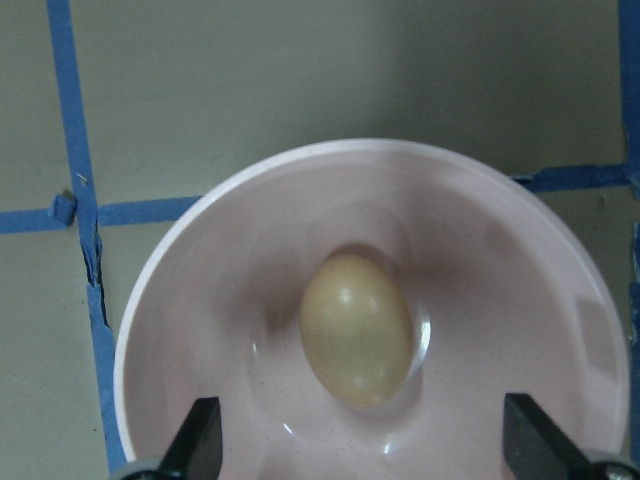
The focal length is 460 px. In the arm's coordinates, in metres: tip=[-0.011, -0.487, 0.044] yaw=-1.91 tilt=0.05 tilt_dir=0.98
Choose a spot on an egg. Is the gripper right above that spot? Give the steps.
Egg: pixel (356, 327)
Spot straight below the gripper: (357, 395)
Offset right in the image ≈ 0.000 m
Offset up in the image ≈ 0.025 m
Image right, in the arm's axes = (cos(yaw), sin(yaw)) = (cos(-1.91), sin(-1.91)) = (-0.333, -0.943)
Image up, in the arm's axes = (-sin(yaw), cos(yaw)) = (0.943, -0.333)
Move = offset right * image right + offset up * image up = 0.000 * (-0.333, -0.943) + 0.025 * (0.943, -0.333) = (0.024, -0.008) m
New position = tip + move = (-0.011, -0.487) + (0.024, -0.008) = (0.013, -0.495) m
Length of the move = sqrt(0.024^2 + (-0.008)^2) = 0.025 m
Lined up (within 0.02 m)? 0.025 >= 0.02, so no
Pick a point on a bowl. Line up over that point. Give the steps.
Bowl: pixel (512, 295)
Spot straight below the gripper: (357, 395)
Offset right in the image ≈ 0.056 m
Offset up in the image ≈ 0.038 m
Image right, in the arm's axes = (cos(yaw), sin(yaw)) = (cos(-1.91), sin(-1.91)) = (-0.333, -0.943)
Image up, in the arm's axes = (-sin(yaw), cos(yaw)) = (0.943, -0.333)
Move = offset right * image right + offset up * image up = 0.056 * (-0.333, -0.943) + 0.038 * (0.943, -0.333) = (0.017, -0.065) m
New position = tip + move = (-0.011, -0.487) + (0.017, -0.065) = (0.006, -0.552) m
Length of the move = sqrt(0.017^2 + (-0.065)^2) = 0.067 m
Lined up to begin with (within 0.02 m)? 0.067 >= 0.02, so no
